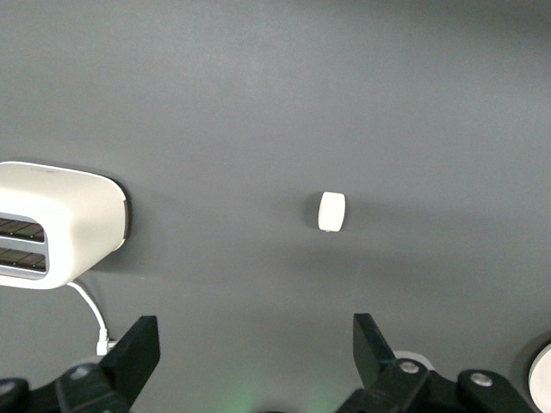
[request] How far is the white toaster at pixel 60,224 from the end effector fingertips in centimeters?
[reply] 35.6 centimetres
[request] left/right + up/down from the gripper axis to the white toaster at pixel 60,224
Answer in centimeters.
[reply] 25.8 centimetres left, 2.3 centimetres up
